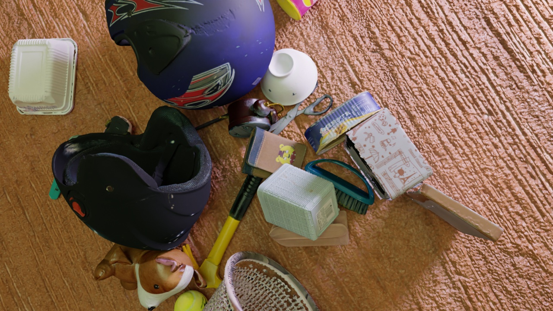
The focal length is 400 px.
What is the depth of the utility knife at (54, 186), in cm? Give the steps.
Edges: (73, 135), (52, 199)
True size parallel to the image plane: about 14.4 cm
Size in the image = sqrt((73 - 52)^2 + (199 - 135)^2) = 67 px
Distance from the camera = focal length * true size / size in the image = 400 * 14.4 / 67 = 86.0 cm
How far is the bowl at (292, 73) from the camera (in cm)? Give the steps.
Edges: (288, 48), (288, 105)
True size parallel to the image plane: about 11.1 cm
Size in the image = 105 - 48 = 57 px
Distance from the camera = focal length * true size / size in the image = 400 * 11.1 / 57 = 77.9 cm
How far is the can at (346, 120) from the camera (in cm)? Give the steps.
Edges: (310, 144), (374, 99)
True size parallel to the image plane: about 14.9 cm
Size in the image = sqrt((374 - 310)^2 + (144 - 99)^2) = 78 px
Distance from the camera = focal length * true size / size in the image = 400 * 14.9 / 78 = 76.4 cm
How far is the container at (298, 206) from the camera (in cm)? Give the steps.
Edges: (259, 185), (336, 217)
True size parallel to the image plane: about 14.6 cm
Size in the image = sqrt((336 - 259)^2 + (217 - 185)^2) = 83 px
Distance from the camera = focal length * true size / size in the image = 400 * 14.6 / 83 = 70.4 cm
